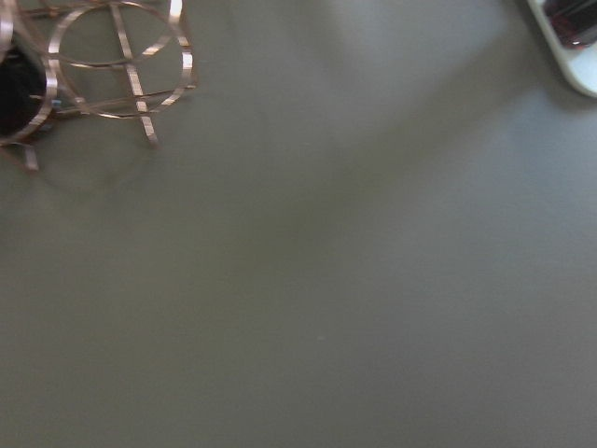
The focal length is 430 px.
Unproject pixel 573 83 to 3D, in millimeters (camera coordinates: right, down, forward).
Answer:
(277, -145, 436)

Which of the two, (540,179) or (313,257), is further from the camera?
(540,179)

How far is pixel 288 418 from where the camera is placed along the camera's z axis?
1.082 feet

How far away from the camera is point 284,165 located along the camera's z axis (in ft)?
1.225

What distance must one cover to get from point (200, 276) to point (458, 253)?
0.221m

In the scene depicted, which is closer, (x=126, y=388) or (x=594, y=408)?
(x=126, y=388)

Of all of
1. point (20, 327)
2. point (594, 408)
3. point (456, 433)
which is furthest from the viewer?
point (594, 408)

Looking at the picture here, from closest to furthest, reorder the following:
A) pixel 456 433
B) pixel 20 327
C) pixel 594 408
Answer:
pixel 20 327, pixel 456 433, pixel 594 408

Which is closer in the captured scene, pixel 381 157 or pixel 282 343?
pixel 282 343

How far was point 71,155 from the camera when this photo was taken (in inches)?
13.68

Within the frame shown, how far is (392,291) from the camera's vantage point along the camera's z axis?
365mm

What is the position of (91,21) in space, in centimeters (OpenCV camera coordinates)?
(-18.0, -17.8, 37.7)

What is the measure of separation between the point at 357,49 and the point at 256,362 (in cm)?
29.7

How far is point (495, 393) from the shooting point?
0.360 m

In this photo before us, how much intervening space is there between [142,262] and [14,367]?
0.371ft

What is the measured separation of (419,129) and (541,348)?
0.220 meters

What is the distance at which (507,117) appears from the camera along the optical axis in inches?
16.42

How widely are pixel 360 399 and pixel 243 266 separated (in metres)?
0.140

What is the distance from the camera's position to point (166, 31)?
0.385 metres

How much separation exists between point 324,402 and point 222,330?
0.097 m

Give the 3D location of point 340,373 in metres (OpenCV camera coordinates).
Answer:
(0.033, 0.117, 0.344)

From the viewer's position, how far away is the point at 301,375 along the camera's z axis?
13.32 inches

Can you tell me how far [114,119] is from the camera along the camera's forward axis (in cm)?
35.9
